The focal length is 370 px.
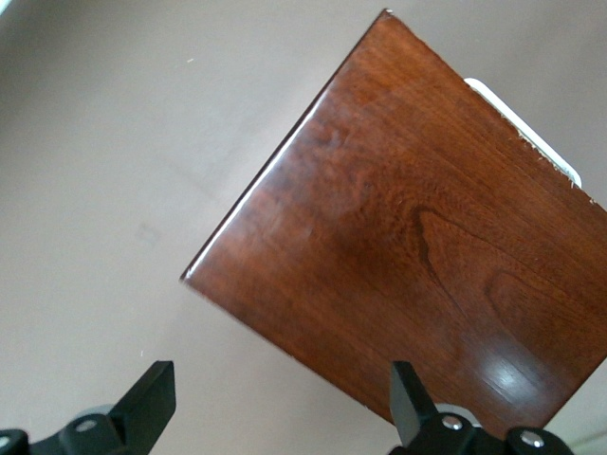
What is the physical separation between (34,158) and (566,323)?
2.000 feet

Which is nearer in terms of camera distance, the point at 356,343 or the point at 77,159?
the point at 356,343

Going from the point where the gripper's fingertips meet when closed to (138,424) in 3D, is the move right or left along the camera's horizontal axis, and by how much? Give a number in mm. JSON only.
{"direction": "left", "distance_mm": 45}

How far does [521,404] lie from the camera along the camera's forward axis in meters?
0.326

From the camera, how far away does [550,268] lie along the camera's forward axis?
307 mm

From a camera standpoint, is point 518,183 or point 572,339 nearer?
point 518,183

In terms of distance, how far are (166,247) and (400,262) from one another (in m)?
0.324

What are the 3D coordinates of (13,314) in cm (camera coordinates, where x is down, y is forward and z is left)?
(11.0, 48.4, 38.9)

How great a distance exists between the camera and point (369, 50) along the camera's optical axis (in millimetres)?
269

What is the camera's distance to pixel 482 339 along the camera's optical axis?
1.023 feet

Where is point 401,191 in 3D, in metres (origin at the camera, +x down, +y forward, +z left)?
(-0.032, 0.286, -0.074)

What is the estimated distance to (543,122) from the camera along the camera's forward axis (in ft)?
1.638

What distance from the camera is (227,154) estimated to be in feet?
1.558

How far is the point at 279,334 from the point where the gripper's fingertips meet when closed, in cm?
13.4

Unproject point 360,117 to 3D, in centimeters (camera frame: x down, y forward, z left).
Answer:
(-8.6, 27.5, -4.1)

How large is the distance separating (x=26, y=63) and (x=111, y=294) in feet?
0.990

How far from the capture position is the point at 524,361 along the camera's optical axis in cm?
31.9

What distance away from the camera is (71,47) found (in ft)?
1.448

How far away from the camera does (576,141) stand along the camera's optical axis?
1.663 feet

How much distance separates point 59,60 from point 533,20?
602mm

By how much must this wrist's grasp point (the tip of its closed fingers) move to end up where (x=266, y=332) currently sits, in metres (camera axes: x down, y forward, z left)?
(0.019, 0.131, 0.021)

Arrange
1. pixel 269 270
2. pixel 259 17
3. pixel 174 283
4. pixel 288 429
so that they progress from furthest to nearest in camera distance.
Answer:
pixel 288 429 → pixel 174 283 → pixel 259 17 → pixel 269 270

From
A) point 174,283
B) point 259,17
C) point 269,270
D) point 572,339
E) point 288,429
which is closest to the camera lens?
point 269,270

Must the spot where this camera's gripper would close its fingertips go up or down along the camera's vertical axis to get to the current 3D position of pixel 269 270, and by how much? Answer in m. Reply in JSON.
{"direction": "up", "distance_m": 0.032}

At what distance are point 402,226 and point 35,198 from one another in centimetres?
45.7

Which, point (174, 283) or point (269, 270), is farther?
point (174, 283)

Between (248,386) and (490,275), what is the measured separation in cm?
37.4
